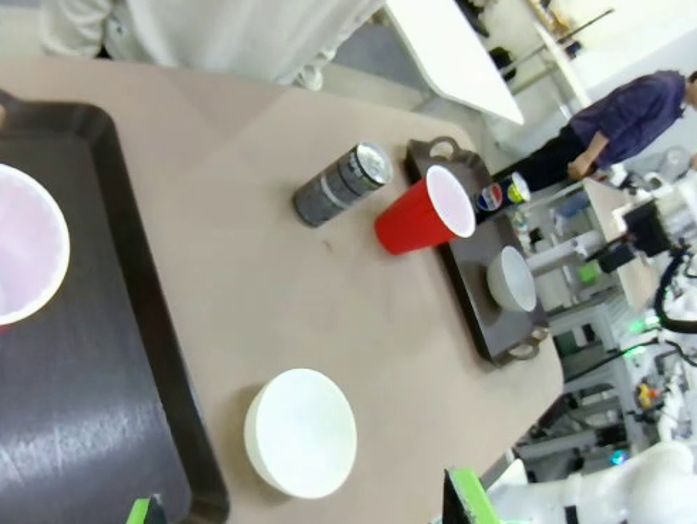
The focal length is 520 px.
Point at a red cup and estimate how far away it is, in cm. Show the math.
Position in the image: (433, 214)
Edge pixels: (403, 195), (447, 241)
Apparent size = sqrt((447 - 403)**2 + (241 - 195)**2) = 64 px
True size ~ 8.0 cm
Depth = focal length * true size / apparent size = 520 * 8.0 / 64 = 65.0 cm
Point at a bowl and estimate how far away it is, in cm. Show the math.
Position in the image: (300, 425)
Edge pixels: (300, 369), (300, 497)
Apparent size = 497 - 369 = 128 px
True size ~ 11.1 cm
Depth = focal length * true size / apparent size = 520 * 11.1 / 128 = 45.1 cm
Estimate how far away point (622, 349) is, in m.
2.012
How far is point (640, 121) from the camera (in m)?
1.882
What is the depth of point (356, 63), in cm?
276.6
